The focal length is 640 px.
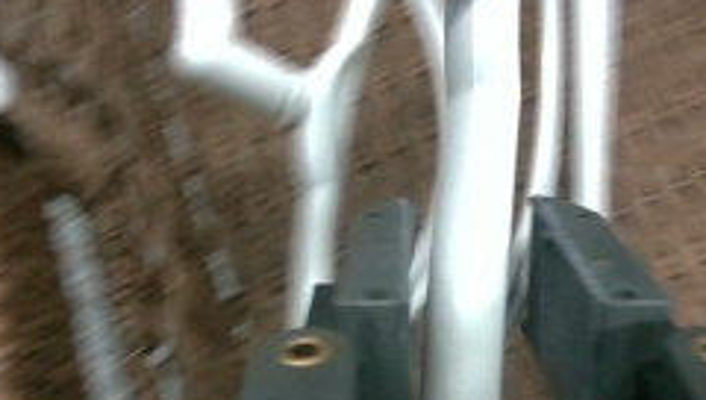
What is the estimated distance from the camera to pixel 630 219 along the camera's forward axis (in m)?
0.204

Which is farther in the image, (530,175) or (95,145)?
(530,175)

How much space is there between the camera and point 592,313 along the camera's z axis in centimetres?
7.4

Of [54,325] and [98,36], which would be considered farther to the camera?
[98,36]

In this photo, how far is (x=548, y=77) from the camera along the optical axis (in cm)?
22.2

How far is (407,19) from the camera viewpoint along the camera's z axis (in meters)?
0.239

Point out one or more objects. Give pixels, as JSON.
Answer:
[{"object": "hanger bar", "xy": [466, 339]}]

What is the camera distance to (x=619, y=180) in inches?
8.22

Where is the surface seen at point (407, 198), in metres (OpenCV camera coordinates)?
(0.019, 0.000, 0.216)

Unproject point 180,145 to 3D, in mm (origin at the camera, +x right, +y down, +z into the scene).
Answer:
(-59, -19, 230)

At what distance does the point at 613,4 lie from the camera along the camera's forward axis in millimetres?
231

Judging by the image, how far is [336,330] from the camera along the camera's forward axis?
0.251ft

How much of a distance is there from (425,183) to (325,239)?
0.127 ft

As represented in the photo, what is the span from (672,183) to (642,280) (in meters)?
0.150

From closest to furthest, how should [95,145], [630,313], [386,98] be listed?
1. [630,313]
2. [95,145]
3. [386,98]

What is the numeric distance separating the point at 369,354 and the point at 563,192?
0.154 m

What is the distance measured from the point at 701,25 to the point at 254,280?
18.6 cm

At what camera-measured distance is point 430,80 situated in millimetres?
229
